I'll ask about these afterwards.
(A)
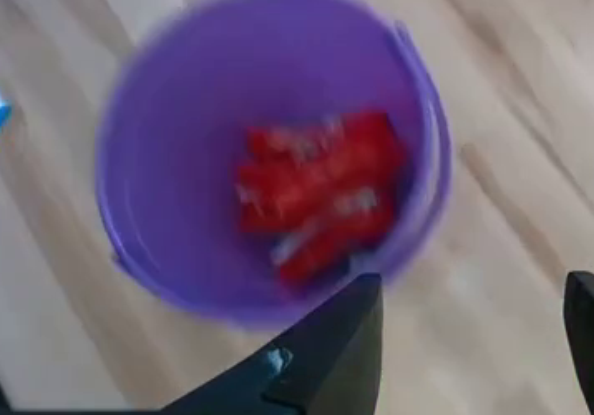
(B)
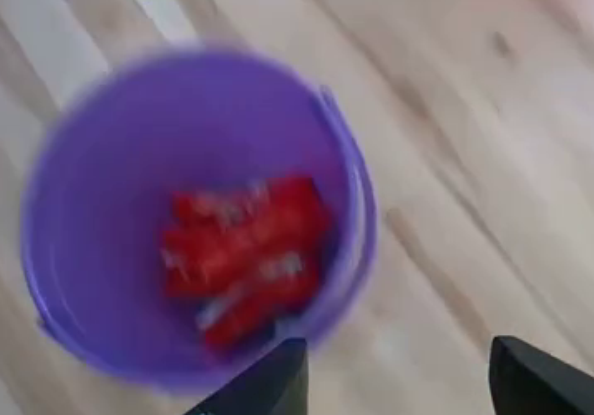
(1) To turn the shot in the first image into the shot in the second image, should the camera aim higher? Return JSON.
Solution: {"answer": "yes"}
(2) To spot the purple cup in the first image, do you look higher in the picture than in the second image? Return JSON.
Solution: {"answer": "yes"}
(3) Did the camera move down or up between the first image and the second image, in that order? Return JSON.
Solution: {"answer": "up"}
